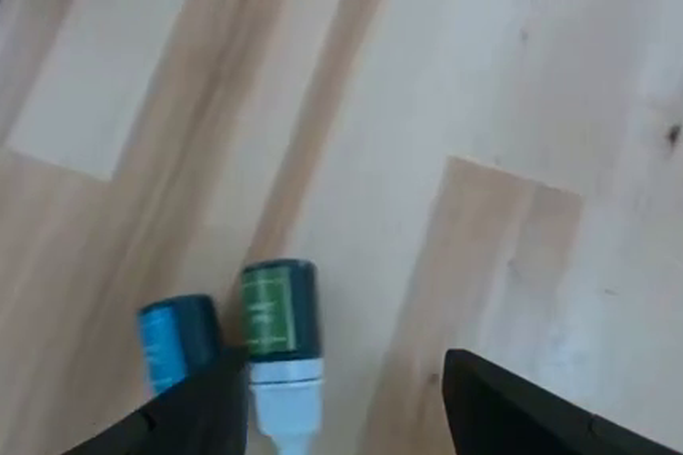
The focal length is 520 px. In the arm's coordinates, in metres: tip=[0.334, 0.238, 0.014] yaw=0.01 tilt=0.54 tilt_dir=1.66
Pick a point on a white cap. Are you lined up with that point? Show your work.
White cap: at (288, 404)
Where the gripper would land: (345, 371)
Error right in the image ≈ -0.014 m
Error up in the image ≈ -0.008 m
Image right, in the arm's axes = (cos(yaw), sin(yaw)) = (cos(0.01), sin(0.01)) = (1.000, 0.010)
Image up, in the arm's axes = (-sin(yaw), cos(yaw)) = (-0.010, 1.000)
Move = error right · image right + error up · image up = -0.014 · (1.000, 0.010) + (-0.008) · (-0.010, 1.000) = (-0.014, -0.008) m
Target = tip + move = (0.334, 0.238) + (-0.014, -0.008) = (0.320, 0.230) m
Distance to move = √((-0.014)² + (-0.008)²) = 0.016 m
Lined up (within 0.02 m)? 0.016 < 0.02, so yes
